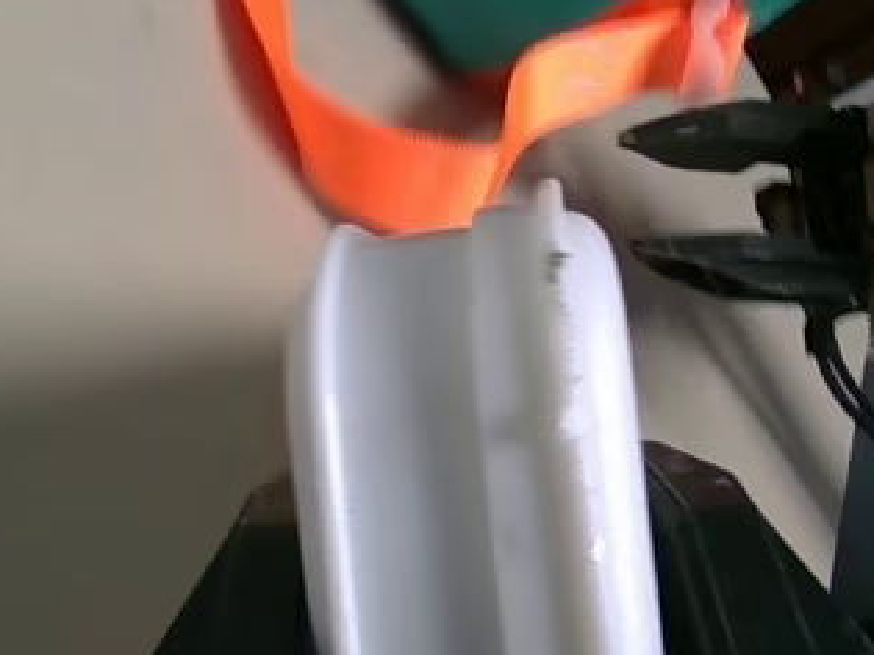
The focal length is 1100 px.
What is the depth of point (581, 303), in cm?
8.9
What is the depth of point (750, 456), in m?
0.39
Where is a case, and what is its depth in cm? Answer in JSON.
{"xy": [475, 575], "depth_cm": 8.6}
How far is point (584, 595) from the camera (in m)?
0.08
